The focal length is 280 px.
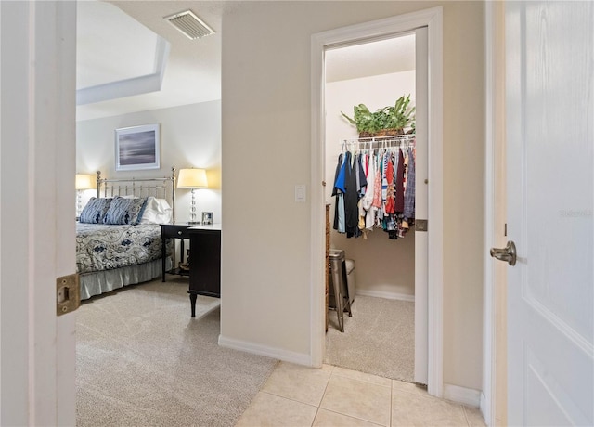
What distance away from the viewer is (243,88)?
193cm

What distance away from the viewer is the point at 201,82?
3.24m

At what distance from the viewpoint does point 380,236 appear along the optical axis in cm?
306

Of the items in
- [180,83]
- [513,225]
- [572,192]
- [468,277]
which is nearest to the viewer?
[572,192]

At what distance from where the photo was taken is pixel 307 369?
1.74m

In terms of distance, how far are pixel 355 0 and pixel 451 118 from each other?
3.00ft

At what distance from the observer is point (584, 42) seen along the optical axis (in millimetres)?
484

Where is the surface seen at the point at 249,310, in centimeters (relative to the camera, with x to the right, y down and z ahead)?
(-33, 68, 194)

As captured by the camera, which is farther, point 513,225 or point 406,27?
point 406,27

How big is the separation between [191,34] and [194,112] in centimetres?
188

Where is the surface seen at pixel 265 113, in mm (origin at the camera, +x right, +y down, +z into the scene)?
(-209, -670, 1868)

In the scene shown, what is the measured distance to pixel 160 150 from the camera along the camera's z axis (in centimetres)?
422

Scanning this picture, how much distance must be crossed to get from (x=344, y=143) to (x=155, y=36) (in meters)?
2.27

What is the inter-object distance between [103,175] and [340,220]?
421cm

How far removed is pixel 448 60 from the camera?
147 cm

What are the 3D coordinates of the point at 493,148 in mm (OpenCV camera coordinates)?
(892, -297, 1265)

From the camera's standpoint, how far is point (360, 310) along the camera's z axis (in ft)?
8.84

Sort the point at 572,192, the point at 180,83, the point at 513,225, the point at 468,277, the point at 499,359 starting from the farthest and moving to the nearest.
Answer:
the point at 180,83
the point at 468,277
the point at 499,359
the point at 513,225
the point at 572,192

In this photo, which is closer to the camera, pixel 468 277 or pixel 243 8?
pixel 468 277

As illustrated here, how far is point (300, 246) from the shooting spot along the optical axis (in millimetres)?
1795

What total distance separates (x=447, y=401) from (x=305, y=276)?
3.29 ft

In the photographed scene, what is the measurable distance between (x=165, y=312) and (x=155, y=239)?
1250 mm

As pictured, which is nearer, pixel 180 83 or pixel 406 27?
pixel 406 27
